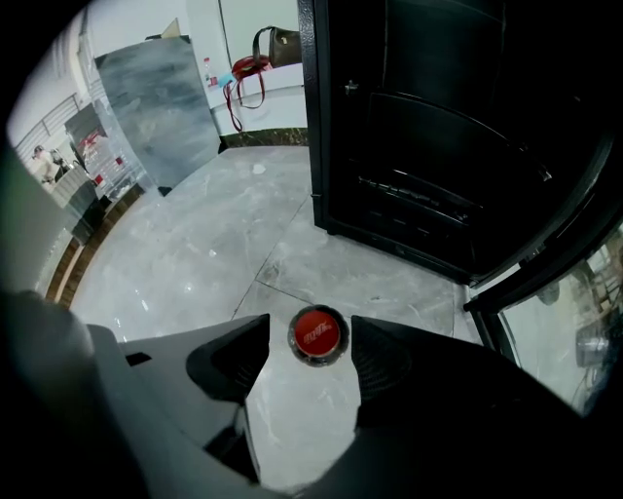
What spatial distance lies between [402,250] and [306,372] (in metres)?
0.254

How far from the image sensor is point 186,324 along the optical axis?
0.228m

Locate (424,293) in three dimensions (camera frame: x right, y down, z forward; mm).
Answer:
(208, 88, 226)

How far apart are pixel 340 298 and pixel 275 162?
1.961 ft

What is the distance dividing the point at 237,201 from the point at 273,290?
0.333m

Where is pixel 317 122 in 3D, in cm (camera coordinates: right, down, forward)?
(0.7, -15.7, 15.5)

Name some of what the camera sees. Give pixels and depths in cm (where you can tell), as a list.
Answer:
- soda bottle [318,333]
- grey marble floor [196,243]: 34.8 cm
- black fridge [438,146]
- plastic-wrapped panel [156,96]

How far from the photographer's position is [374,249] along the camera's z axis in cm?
29.1

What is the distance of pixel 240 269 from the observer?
0.293m

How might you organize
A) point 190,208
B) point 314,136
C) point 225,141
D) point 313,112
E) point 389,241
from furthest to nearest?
point 225,141, point 190,208, point 389,241, point 314,136, point 313,112

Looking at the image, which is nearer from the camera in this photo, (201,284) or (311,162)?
(311,162)

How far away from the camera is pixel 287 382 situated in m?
0.171

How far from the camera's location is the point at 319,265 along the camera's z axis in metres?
0.283

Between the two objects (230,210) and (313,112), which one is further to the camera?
(230,210)

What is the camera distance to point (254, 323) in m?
0.077

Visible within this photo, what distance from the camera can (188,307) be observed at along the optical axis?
0.815 feet

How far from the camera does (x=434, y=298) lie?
217 mm

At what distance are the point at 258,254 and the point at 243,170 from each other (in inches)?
18.53
